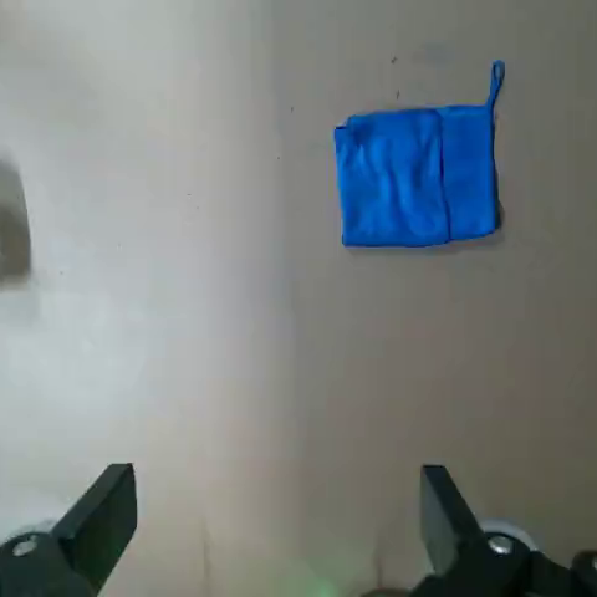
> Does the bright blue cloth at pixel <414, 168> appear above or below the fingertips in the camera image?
In the camera image, the bright blue cloth at pixel <414, 168> is above the fingertips.
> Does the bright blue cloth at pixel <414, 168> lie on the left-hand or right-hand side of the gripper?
That's right.
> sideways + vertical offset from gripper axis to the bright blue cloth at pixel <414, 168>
Move 12.5 centimetres right and 15.6 centimetres up.
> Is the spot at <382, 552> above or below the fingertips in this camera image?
The spot at <382, 552> appears below the fingertips in the camera image.
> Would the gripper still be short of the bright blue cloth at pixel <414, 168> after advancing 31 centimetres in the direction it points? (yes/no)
Yes
